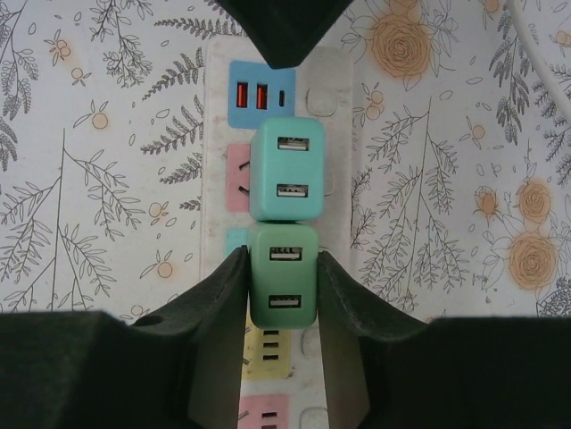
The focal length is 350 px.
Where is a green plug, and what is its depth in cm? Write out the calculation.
Location: (284, 276)
Endpoints: (284, 224), (284, 328)
Size in the image = 328 − 224 = 104 px
Actual size ≈ 3.9 cm
Depth = focal length × actual size / size in the image = 350 × 3.9 / 104 = 13.1 cm
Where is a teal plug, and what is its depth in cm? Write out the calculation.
Location: (286, 168)
Endpoints: (286, 220), (288, 117)
Size in the image = √((288 − 286)² + (220 − 117)²) = 103 px
Actual size ≈ 4.0 cm
Depth = focal length × actual size / size in the image = 350 × 4.0 / 103 = 13.6 cm
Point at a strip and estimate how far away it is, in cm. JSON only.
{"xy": [331, 80], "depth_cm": 18.5}
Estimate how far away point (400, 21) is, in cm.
22.7
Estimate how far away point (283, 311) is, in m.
0.132
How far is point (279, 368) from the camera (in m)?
0.178
